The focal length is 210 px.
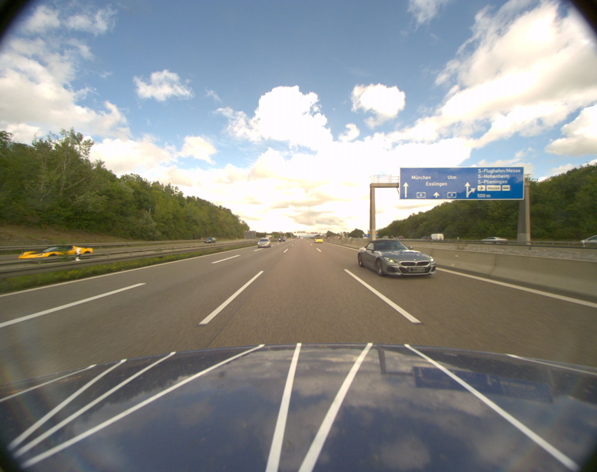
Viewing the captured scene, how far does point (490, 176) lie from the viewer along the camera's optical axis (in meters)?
25.5

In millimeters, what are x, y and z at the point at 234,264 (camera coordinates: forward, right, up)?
(13428, -4147, -1666)

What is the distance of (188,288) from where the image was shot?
723 cm

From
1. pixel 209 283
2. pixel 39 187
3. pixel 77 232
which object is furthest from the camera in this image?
pixel 77 232

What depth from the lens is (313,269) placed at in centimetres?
1043

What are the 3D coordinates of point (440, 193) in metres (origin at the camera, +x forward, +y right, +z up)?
(25.63, 17.28, 5.49)

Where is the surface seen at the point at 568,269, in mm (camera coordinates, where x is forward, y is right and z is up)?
(5202, 6680, -779)

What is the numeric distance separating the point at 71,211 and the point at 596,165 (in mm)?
94680

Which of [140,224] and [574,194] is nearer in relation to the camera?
[140,224]

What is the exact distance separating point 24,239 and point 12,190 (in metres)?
6.41

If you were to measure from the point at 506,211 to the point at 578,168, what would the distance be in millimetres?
15053

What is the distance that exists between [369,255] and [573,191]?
6786cm

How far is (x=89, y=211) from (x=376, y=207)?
1484 inches

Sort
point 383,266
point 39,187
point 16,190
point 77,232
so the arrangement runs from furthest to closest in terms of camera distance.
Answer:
1. point 77,232
2. point 39,187
3. point 16,190
4. point 383,266

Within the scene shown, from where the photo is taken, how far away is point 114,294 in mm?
6694

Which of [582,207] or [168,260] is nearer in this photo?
[168,260]

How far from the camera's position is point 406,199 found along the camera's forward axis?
25.7 meters

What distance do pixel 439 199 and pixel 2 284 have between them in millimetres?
33461

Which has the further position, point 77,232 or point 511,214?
point 511,214

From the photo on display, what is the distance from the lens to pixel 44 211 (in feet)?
81.6

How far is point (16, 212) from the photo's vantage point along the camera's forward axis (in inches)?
908

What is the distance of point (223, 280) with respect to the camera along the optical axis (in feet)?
27.5

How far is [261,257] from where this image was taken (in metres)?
17.5
